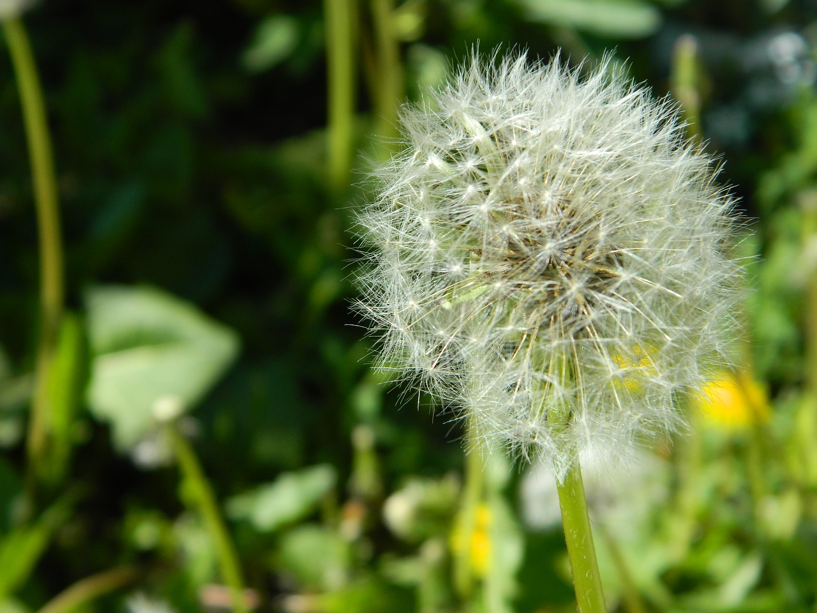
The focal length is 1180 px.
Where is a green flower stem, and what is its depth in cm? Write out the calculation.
Pixel: (468, 519)
Opposite edges: (461, 596), (475, 437)
Apparent size = √((475 - 461)² + (596 - 437)²) = 160 px
True size ≈ 2.9 cm
Depth = focal length × true size / apparent size = 1180 × 2.9 / 160 = 21.4 cm
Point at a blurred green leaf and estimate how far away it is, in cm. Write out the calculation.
Pixel: (64, 396)
Opposite edges: (55, 481), (74, 314)
Apparent size = √((74 - 55)² + (481 - 314)²) = 168 px
True size ≈ 3.6 cm
Depth = focal length × true size / apparent size = 1180 × 3.6 / 168 = 25.3 cm
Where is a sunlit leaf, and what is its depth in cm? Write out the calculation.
Pixel: (150, 356)
Opposite edges: (93, 412), (198, 311)
Apparent size = √((198 - 93)² + (412 - 311)²) = 146 px
True size ≈ 3.1 cm
Depth = focal length × true size / apparent size = 1180 × 3.1 / 146 = 25.1 cm
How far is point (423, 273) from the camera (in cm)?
15.9
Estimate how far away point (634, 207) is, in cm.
15.4
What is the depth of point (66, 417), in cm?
25.3
